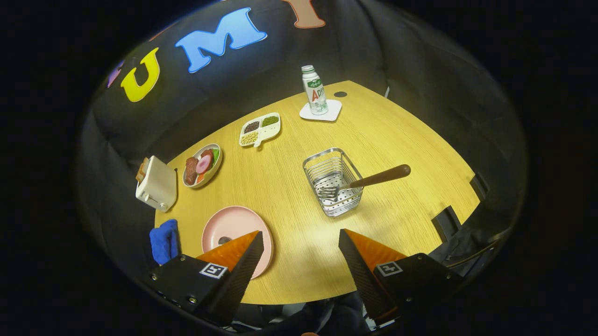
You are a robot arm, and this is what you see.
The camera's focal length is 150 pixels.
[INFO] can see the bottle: True.
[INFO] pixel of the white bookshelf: Not in view.
